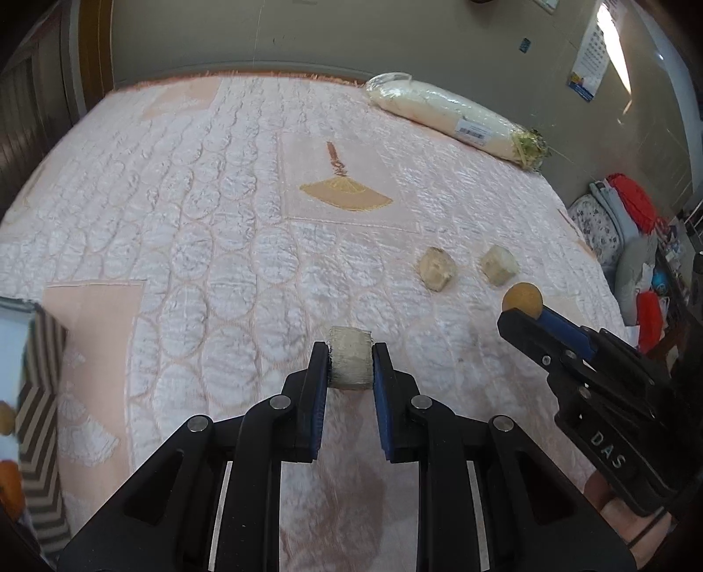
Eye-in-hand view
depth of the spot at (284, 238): 6.7 in
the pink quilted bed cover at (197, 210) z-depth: 6.5 in
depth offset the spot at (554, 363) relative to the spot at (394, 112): -9.0 in
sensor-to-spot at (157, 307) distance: 4.9 in
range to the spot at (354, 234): 7.4 in
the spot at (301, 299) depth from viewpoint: 6.0 in
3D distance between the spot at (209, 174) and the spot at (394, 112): 10.8 in
